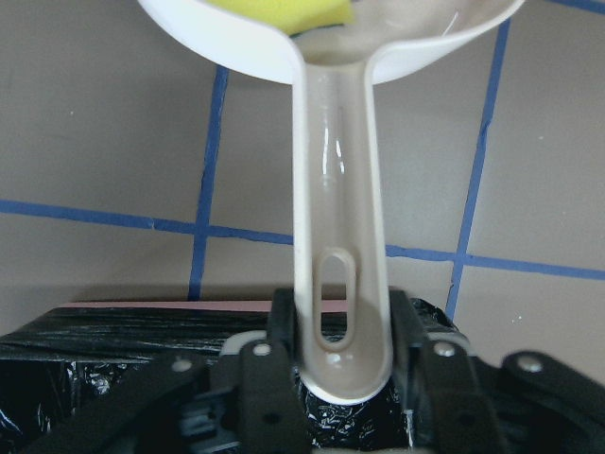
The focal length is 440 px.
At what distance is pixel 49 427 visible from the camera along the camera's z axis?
27.6 centimetres

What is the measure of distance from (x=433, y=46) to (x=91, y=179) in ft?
0.921

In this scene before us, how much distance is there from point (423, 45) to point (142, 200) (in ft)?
0.849

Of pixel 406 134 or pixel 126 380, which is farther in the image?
pixel 406 134

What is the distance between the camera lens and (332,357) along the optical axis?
151 millimetres

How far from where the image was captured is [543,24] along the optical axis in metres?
0.405

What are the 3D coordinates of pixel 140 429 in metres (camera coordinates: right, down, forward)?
(-0.034, 0.042, 0.089)

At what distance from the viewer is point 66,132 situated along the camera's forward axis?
1.121 ft

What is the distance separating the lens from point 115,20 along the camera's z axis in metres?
0.344

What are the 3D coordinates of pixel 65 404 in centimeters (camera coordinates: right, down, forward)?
(-15.1, 11.2, 27.4)

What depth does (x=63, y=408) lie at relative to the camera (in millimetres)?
274

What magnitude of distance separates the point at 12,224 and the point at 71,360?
139 millimetres

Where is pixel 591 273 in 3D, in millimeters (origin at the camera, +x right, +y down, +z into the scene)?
(280, 47, 429)

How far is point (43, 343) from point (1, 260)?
0.112m

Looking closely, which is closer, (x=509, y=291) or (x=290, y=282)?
(x=290, y=282)

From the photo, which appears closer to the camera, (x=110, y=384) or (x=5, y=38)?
(x=110, y=384)

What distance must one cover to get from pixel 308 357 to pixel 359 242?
44mm

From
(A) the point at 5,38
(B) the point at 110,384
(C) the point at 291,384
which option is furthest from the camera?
(A) the point at 5,38

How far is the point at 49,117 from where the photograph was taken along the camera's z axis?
338 mm

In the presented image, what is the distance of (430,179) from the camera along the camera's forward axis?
15.51 inches

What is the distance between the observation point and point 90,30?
13.41 inches

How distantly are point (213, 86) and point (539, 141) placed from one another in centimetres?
30.2

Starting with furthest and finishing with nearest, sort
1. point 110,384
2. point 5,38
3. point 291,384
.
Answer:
point 5,38 > point 110,384 > point 291,384
